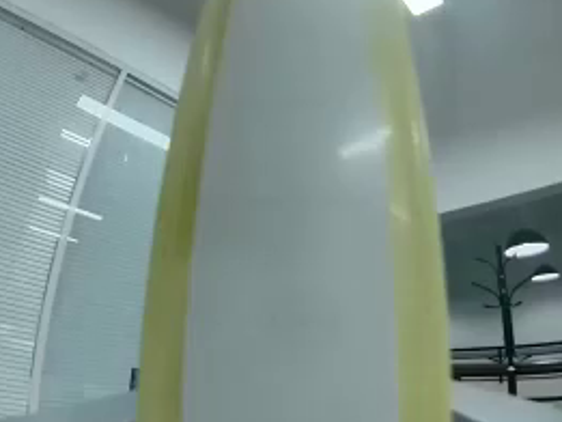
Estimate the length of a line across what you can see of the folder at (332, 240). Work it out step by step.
True size ≈ 6.2 cm
Edge pixels: (153, 240), (440, 240)
Size in the image = 440 - 153 = 287 px
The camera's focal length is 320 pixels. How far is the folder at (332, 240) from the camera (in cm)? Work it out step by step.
Depth = focal length · true size / size in the image = 320 · 6.2 / 287 = 6.9 cm
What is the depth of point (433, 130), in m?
2.75
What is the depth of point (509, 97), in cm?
231.1
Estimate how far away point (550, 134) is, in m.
2.00
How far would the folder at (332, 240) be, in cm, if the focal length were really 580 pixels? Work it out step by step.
Depth = focal length · true size / size in the image = 580 · 6.2 / 287 = 12.5 cm
